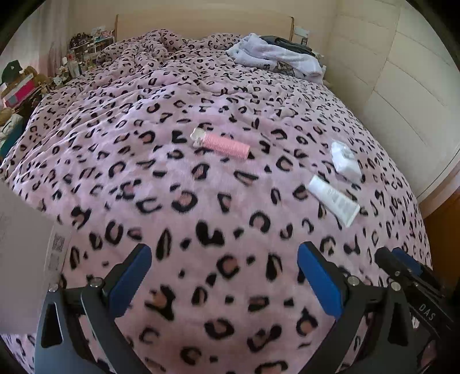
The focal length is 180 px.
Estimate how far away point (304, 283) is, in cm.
20.4
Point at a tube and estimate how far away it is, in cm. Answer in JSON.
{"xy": [333, 199], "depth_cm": 25.2}
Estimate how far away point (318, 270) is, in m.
0.081
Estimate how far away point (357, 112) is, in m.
1.026
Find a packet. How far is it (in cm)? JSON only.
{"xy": [345, 158], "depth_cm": 29.3}
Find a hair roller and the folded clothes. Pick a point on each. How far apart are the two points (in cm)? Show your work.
Hair roller: at (221, 143), depth ~ 29.7 cm
Folded clothes: at (275, 56), depth ~ 67.4 cm
Difference across the image ~ 65.8 cm
Depth difference = 67.4 - 29.7 = 37.7 cm
Total distance = sqrt(difference across the image**2 + depth difference**2) = sqrt(65.8**2 + 37.7**2) = 75.8 cm
